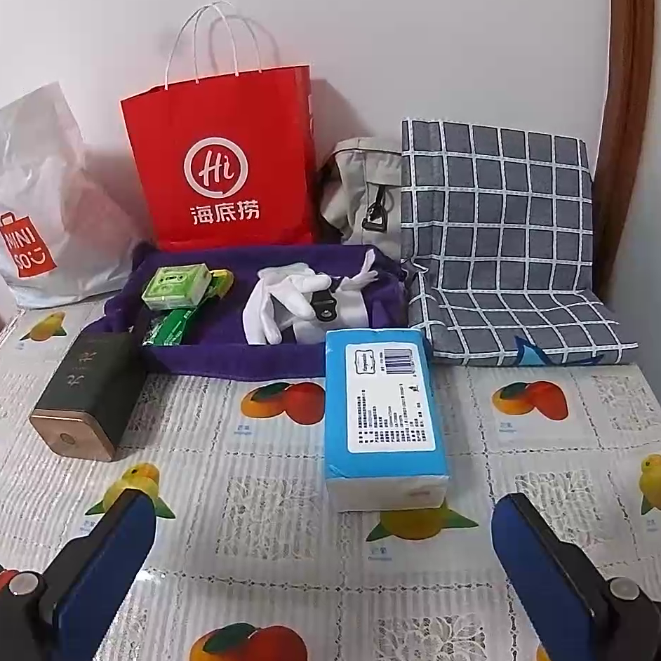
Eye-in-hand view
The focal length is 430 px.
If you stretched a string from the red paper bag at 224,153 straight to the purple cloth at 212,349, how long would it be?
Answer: 260 mm
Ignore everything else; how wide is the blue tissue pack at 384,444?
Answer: 87 mm
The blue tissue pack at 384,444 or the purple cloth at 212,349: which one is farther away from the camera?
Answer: The purple cloth
